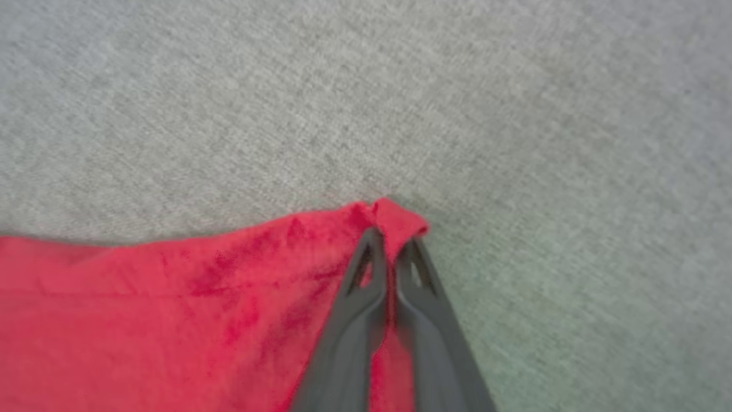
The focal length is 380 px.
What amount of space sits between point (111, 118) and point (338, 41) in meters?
0.066

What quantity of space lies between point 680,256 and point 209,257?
5.14 inches

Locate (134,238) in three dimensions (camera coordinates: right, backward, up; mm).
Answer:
(-65, -107, -9)

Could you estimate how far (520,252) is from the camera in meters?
0.102

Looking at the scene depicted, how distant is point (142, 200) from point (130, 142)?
0.054 ft

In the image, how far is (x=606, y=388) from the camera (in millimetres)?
102

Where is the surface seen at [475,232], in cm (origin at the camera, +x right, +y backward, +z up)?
(3.0, -10.2, -0.7)

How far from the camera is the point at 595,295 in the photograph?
0.101 meters

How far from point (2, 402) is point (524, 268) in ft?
0.501

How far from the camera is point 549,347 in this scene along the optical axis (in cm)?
10.2

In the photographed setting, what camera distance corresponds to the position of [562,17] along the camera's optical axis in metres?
0.102

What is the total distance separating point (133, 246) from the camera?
10.4 centimetres

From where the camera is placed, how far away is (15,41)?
0.357ft

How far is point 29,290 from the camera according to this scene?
0.104m

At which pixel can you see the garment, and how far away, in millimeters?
[124, 343], 103 millimeters
